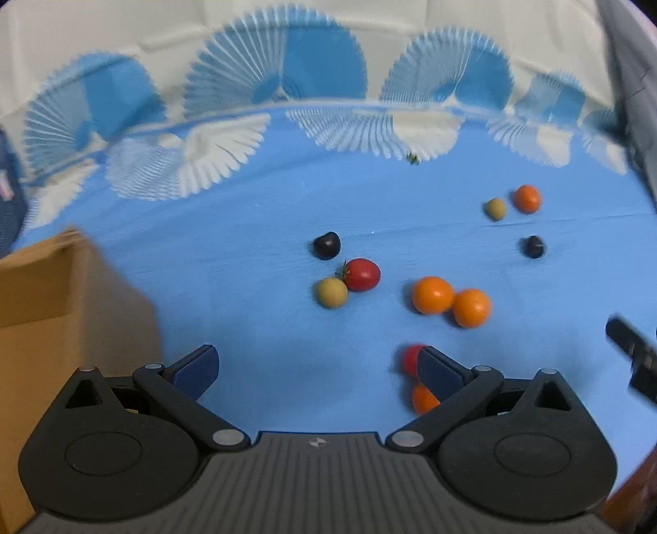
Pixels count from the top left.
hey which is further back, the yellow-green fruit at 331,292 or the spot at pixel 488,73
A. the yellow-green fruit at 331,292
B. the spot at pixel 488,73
B
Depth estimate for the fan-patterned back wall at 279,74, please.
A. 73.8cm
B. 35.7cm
B
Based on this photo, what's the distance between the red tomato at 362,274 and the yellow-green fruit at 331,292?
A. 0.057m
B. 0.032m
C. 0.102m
B
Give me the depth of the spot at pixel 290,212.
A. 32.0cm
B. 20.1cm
A
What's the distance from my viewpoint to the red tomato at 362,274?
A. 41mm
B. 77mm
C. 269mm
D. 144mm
C
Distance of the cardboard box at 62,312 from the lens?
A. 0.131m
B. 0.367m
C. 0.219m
C
